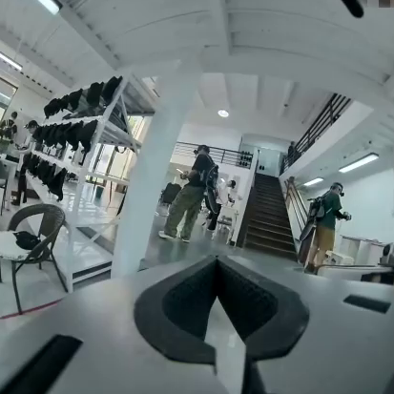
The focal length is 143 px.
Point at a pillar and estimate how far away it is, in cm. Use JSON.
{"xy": [147, 183], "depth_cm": 121.5}
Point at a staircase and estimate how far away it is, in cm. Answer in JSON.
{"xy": [269, 216], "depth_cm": 387.6}
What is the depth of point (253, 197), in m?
2.930
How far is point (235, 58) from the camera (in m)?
1.306
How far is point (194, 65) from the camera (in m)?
1.389
